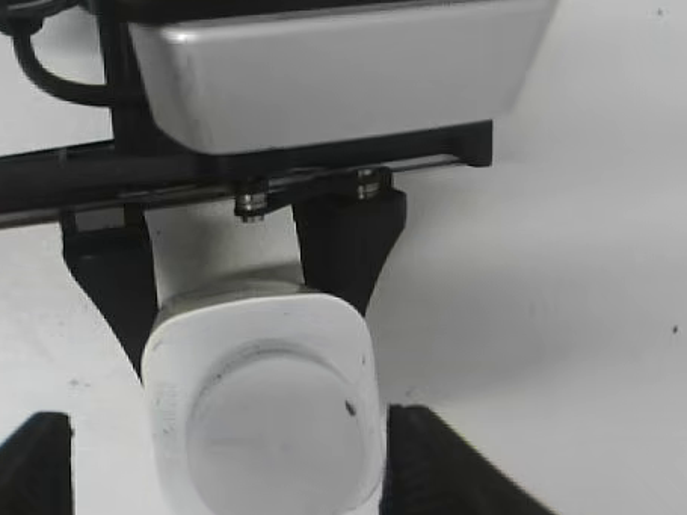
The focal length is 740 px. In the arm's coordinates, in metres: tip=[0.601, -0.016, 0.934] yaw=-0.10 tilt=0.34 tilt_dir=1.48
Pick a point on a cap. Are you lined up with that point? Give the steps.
Cap: pixel (271, 440)
Going straight down, the gripper lands at: (230, 426)
Error right in the picture ≈ 0.007 m
Error up in the picture ≈ -0.003 m
Picture right, in the arm's axes = (cos(yaw), sin(yaw)) = (cos(-0.10), sin(-0.10)) = (0.995, -0.100)
Picture up, in the arm's axes = (-sin(yaw), cos(yaw)) = (0.100, 0.995)
Move = error right × picture right + error up × picture up = 0.007 × (0.995, -0.100) + (-0.003) × (0.100, 0.995) = (0.007, -0.004) m
Target = tip + move = (0.601, -0.016) + (0.007, -0.004) = (0.608, -0.020) m
Length of the move = √(0.007² + (-0.004)²) = 0.008 m
Lined up (within 0.02 m)? 0.008 < 0.02, so yes
